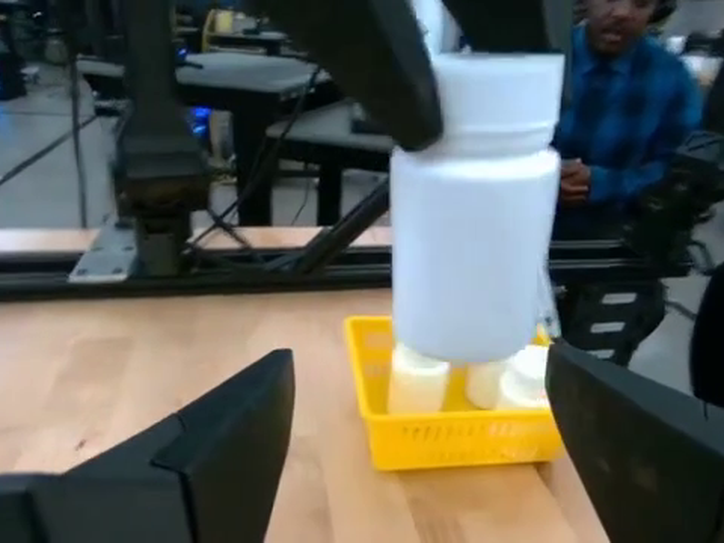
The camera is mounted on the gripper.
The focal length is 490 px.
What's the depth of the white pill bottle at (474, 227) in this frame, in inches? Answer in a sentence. The estimated depth of the white pill bottle at (474, 227) from the camera is 4.1 in.
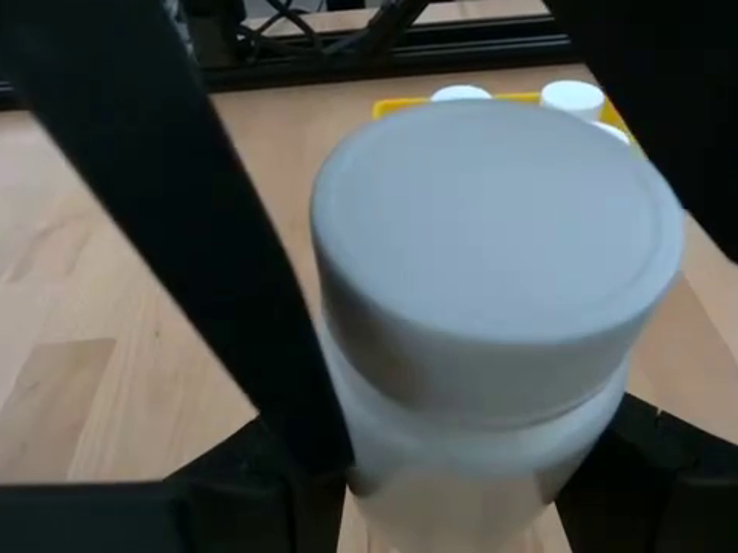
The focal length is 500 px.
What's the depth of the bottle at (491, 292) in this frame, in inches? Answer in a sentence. The estimated depth of the bottle at (491, 292) from the camera is 1.7 in.
